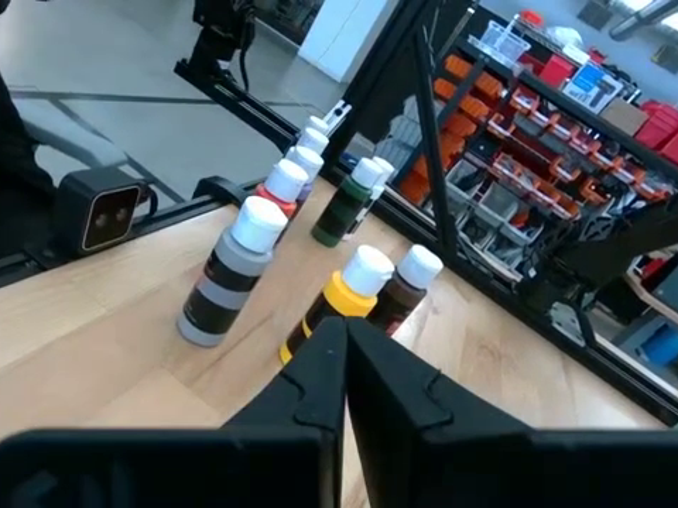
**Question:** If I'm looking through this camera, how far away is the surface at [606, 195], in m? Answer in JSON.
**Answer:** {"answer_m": 2.000}

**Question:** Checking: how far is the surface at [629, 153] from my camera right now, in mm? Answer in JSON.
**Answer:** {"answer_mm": 1905}

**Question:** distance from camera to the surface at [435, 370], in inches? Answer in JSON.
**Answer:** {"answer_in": 3.1}

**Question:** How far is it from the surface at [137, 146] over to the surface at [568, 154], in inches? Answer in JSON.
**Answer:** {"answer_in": 78.4}

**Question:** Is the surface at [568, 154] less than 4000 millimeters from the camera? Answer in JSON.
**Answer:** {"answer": true}

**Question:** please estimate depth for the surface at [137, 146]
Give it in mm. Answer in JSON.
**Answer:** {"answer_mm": 2197}

